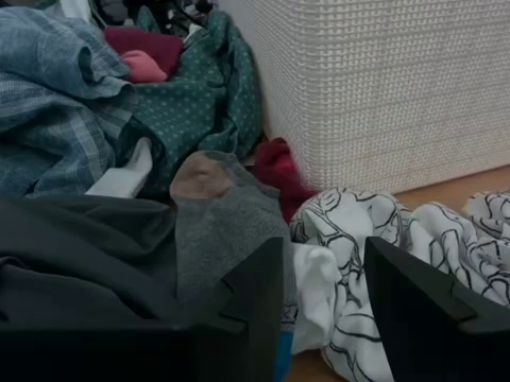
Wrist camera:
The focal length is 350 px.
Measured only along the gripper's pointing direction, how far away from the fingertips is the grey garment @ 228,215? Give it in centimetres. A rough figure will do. 11 cm
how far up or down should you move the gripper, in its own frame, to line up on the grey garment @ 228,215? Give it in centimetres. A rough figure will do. 4 cm down
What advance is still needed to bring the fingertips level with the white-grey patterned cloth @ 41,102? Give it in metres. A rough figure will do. 0.14 m
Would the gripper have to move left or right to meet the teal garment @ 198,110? left
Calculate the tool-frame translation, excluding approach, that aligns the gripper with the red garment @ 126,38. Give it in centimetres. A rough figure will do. 17 cm to the left, 8 cm up
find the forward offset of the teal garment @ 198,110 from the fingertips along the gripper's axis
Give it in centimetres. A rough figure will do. 21 cm
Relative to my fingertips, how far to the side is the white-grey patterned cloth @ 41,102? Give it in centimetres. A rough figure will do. 18 cm to the left
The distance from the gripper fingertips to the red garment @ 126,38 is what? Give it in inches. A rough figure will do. 13 in
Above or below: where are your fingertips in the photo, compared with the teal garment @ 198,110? below
